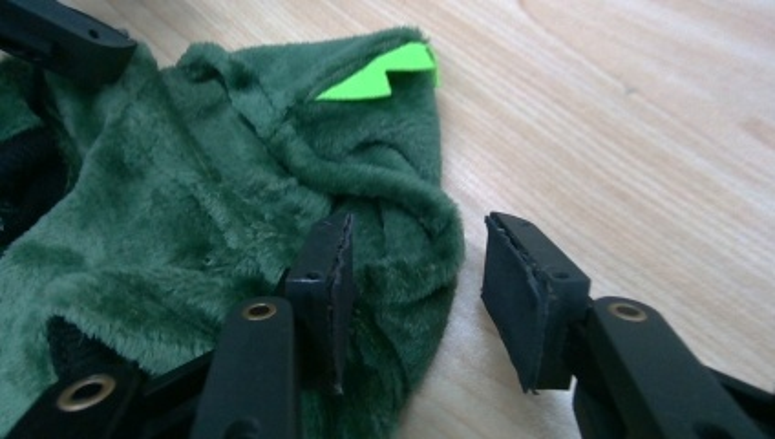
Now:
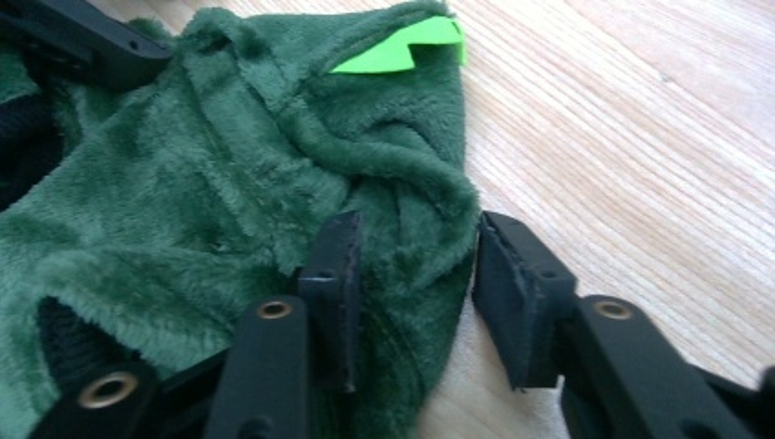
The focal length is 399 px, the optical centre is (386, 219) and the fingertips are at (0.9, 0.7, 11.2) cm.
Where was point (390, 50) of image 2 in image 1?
[369, 77]
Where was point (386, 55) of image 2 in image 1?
[365, 82]
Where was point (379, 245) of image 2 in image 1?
[363, 256]
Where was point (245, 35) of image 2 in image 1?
[235, 68]
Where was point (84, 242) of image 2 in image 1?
[89, 263]
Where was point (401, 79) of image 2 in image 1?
[380, 104]
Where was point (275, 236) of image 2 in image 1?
[256, 246]
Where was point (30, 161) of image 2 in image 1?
[37, 189]
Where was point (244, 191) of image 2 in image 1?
[230, 208]
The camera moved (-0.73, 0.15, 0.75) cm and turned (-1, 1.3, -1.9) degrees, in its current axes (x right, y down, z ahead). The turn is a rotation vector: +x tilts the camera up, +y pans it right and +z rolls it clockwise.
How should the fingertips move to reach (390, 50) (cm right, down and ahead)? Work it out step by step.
In image 1: (369, 77)
Lens distortion: small
Corrected for the turn = (369, 77) rotated by (1, -1.3, 1.9) degrees = (365, 68)
Shift in x = 365 - 390 = -25 px
Pixels from centre = 365 - 386 = -21 px
Depth = (focal length * move right - pixels from centre * move ahead) / shift = (399 * (-0.73) - (-21) * 0.75) / (-25) = (-291.27 - (-15.75)) / (-25) = -275.52 / (-25) = 11.0 cm
Right of the camera = (x - centre x) * depth / focal length = (390 - 386) * 11.0 / 399 = 0.1 cm
Down from the camera = (y - centre y) * depth / focal length = (50 - 219) * 11.0 / 399 = -4.7 cm
Offset = (right, down, depth) - fingertips = (0.1, -4.7, 11.0) - (0.9, 0.7, 11.2) = (-0.8, -5.4, -0.2) cm
Would the fingertips close on that exact spot? no
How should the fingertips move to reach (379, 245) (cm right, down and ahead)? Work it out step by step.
In image 1: (363, 256)
Lens distortion: small
Corrected for the turn = (363, 256) rotated by (1, -1.3, 1.9) degrees = (353, 248)
Shift in x = 353 - 379 = -26 px
Pixels from centre = 353 - 386 = -33 px
Depth = (focal length * move right - pixels from centre * move ahead) / shift = (399 * (-0.73) - (-33) * 0.75) / (-26) = (-291.27 - (-24.75)) / (-26) = -266.52 / (-26) = 10.3 cm
Right of the camera = (x - centre x) * depth / focal length = (379 - 386) * 10.3 / 399 = -0.2 cm
Down from the camera = (y - centre y) * depth / focal length = (245 - 219) * 10.3 / 399 = 0.7 cm
Offset = (right, down, depth) - fingertips = (-0.2, 0.7, 10.3) - (0.9, 0.7, 11.2) = (-1.1, 0.0, -0.9) cm
Would the fingertips close on that exact spot? yes
